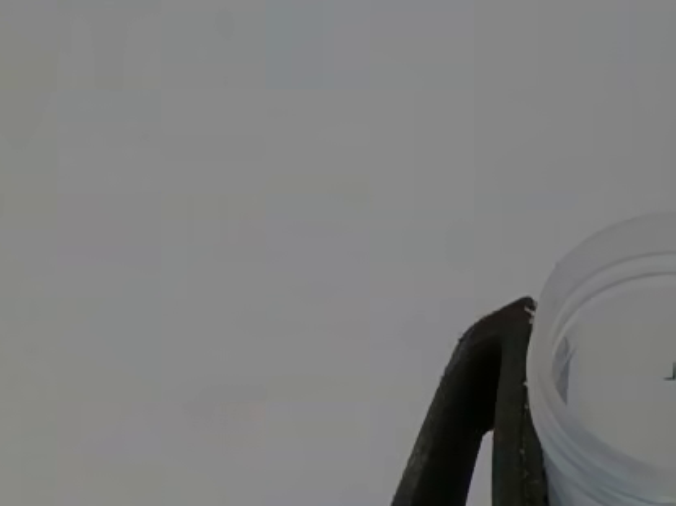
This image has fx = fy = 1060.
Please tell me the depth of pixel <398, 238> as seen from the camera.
roughly 30.5 centimeters
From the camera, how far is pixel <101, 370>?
roughly 32.9 centimeters
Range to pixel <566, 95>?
roughly 28.1 centimeters
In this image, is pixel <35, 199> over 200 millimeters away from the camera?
yes
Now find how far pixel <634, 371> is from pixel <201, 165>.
roughly 18.9 centimeters
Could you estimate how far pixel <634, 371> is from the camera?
roughly 11.9 centimeters
